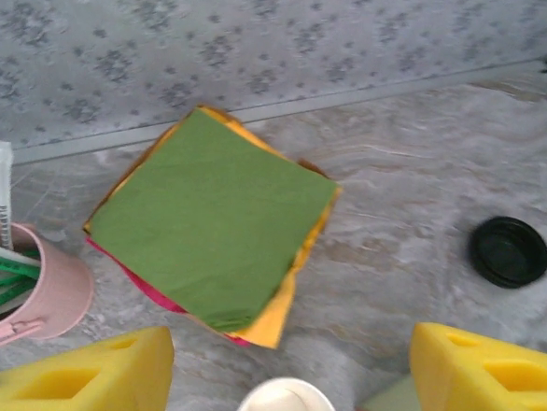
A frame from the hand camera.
Which one is more in the foreground, the spot at (x=398, y=397) or the loose black lid near (x=508, y=251)? Answer: spot at (x=398, y=397)
Work out how far the spot at (x=180, y=75) is from the camera's viewpoint. Give it in inches. Answer: 17.8
The spot at (x=284, y=343) is how far from the camera? Give it in inches. Answer: 16.1
Does the spot at (x=323, y=127) or the spot at (x=2, y=351) sit farther from the camera? Answer: spot at (x=323, y=127)
Quick one: the spot at (x=422, y=152) or the spot at (x=500, y=259), which is farther out from the camera? Answer: spot at (x=422, y=152)
Could you tell me how far apart the loose black lid near (x=508, y=251) and the spot at (x=500, y=259) really are? Give it in inches. Answer: 0.7
How far from the spot at (x=422, y=152) is the spot at (x=398, y=397)? Give it in inches. Answer: 12.9
